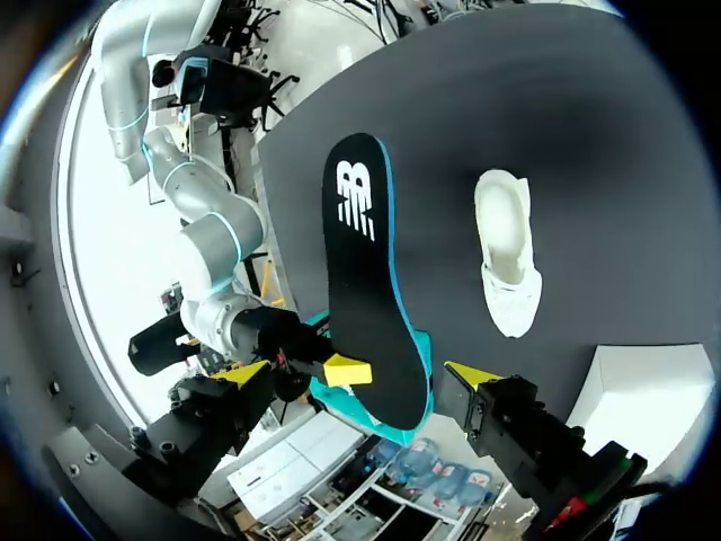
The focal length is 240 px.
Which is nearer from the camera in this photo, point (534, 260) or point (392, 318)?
point (392, 318)

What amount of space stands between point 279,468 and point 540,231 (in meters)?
3.376

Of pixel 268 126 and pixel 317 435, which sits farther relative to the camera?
pixel 317 435

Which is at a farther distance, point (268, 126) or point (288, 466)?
point (288, 466)

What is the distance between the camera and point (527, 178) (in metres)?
0.297

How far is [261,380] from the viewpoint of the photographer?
0.091 meters

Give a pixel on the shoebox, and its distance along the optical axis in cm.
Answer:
(350, 409), 68.8 cm

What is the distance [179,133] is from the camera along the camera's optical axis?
198.9cm

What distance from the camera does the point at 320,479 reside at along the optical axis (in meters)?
2.029

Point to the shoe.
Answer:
(507,249)

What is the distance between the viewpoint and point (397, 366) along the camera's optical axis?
0.177 metres

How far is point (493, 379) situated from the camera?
74 mm

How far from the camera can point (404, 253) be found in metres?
0.522

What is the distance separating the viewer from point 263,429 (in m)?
2.729

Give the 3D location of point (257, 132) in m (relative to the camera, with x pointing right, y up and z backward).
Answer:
(-1.147, 1.630, -2.168)

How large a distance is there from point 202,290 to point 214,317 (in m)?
0.051

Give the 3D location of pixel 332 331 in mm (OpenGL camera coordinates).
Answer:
(-23, -49, -207)

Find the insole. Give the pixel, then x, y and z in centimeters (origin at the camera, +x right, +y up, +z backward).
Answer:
[366, 259], at (0.6, 1.1, -16.5)

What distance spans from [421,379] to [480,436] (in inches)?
4.16

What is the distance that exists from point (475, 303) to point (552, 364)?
0.229 metres
